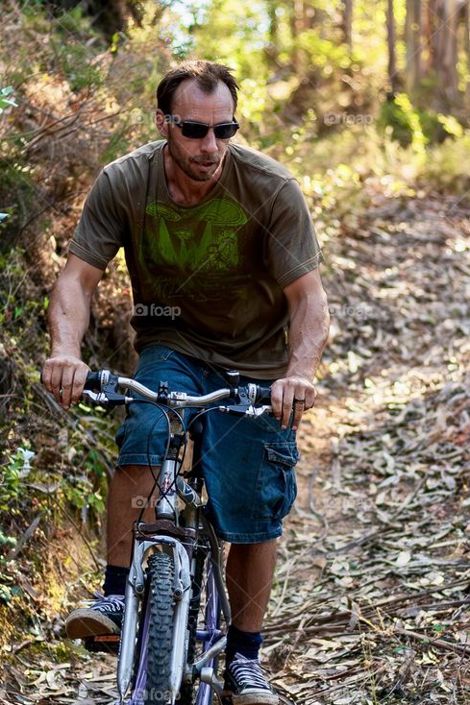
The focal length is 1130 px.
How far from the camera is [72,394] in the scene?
3.54 m

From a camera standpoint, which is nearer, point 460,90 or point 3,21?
point 3,21

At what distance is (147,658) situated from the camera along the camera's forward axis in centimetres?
333

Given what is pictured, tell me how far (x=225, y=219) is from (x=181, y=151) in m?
0.32

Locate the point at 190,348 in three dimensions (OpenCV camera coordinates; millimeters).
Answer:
(-166, -15, 4307)

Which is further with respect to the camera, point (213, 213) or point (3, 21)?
point (3, 21)

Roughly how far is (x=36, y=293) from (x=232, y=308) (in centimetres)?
222

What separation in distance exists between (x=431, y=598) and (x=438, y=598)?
40 millimetres

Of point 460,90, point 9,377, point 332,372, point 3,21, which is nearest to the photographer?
point 9,377

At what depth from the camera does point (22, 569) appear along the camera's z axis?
5.47 metres

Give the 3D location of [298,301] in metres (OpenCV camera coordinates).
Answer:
(0.24, -0.19, 4.23)

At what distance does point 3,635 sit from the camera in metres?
5.17

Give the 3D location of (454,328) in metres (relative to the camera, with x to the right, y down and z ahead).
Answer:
(1.93, -0.21, 9.99)

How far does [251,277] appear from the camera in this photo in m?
4.39

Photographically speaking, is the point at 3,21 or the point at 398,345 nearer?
the point at 3,21

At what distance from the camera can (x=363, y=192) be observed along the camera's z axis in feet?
45.3

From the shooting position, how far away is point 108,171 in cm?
424

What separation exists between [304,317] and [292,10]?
19.3m

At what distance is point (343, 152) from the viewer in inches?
589

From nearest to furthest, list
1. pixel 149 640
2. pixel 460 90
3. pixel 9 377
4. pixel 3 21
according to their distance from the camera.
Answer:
1. pixel 149 640
2. pixel 9 377
3. pixel 3 21
4. pixel 460 90

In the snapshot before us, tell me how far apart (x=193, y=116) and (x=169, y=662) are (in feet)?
6.17

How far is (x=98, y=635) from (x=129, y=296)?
3369mm

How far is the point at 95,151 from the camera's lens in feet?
22.4
